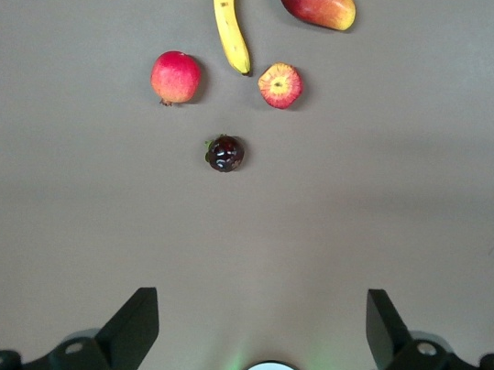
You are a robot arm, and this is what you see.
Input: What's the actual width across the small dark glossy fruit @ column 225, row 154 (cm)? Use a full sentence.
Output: The small dark glossy fruit @ column 225, row 154 measures 5.9 centimetres across.
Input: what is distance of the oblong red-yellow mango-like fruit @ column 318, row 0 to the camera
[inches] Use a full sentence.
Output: Measured from the camera, the oblong red-yellow mango-like fruit @ column 318, row 0 is 19.9 inches away.
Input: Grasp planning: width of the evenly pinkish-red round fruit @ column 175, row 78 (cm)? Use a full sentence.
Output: In reality, the evenly pinkish-red round fruit @ column 175, row 78 is 7.5 centimetres wide.
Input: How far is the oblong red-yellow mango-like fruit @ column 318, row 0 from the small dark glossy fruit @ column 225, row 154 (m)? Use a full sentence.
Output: The distance of the oblong red-yellow mango-like fruit @ column 318, row 0 from the small dark glossy fruit @ column 225, row 154 is about 0.269 metres.
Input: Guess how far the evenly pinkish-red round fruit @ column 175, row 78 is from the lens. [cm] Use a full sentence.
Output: The evenly pinkish-red round fruit @ column 175, row 78 sits 53.5 centimetres from the camera.
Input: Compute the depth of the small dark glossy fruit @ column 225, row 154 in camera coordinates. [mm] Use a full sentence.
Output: The small dark glossy fruit @ column 225, row 154 lies at roughly 574 millimetres from the camera.
